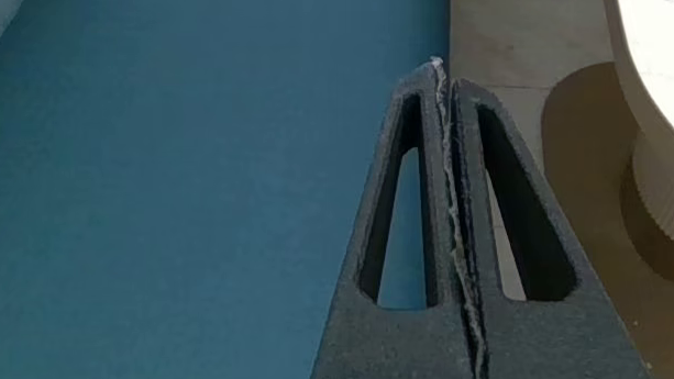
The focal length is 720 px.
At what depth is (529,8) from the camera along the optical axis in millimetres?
1591

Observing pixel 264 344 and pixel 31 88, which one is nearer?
pixel 264 344

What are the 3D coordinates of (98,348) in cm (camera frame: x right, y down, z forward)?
(-19.7, 13.1, 61.5)

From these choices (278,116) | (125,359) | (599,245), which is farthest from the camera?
(599,245)

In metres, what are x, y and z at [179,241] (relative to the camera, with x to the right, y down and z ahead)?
(-0.145, 0.046, 0.677)

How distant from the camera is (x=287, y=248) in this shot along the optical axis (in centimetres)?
66.7

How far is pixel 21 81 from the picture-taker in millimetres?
822

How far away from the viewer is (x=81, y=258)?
671 mm

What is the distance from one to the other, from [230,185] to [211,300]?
126mm

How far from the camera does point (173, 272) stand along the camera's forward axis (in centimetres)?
65.6

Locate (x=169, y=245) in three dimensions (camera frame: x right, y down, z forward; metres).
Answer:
(-0.154, 0.050, 0.674)

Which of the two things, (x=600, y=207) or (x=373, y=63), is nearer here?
(x=373, y=63)

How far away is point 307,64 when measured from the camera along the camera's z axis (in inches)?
32.25

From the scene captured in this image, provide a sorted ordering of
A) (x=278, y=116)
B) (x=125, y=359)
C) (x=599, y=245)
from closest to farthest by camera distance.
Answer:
(x=125, y=359) → (x=278, y=116) → (x=599, y=245)

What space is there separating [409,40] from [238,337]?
41.3cm

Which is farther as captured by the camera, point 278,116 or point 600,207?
point 600,207

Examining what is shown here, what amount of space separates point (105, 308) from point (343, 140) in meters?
0.280

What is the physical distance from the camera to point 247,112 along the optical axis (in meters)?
0.776

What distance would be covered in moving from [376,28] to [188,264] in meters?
0.373

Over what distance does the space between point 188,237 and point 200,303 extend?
71mm

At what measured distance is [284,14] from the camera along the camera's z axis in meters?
0.877

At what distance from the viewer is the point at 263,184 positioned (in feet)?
2.347

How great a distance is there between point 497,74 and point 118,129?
3.010 ft
